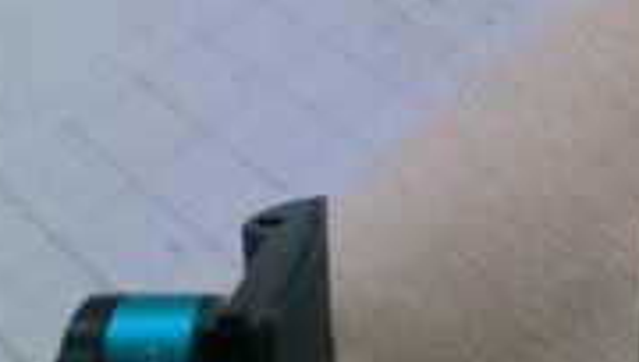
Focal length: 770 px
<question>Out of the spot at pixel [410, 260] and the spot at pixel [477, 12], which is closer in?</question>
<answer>the spot at pixel [410, 260]</answer>
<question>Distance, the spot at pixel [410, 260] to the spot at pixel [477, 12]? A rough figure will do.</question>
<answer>3 inches</answer>
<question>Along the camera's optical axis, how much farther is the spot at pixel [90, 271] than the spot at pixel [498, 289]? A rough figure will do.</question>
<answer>1 inch</answer>
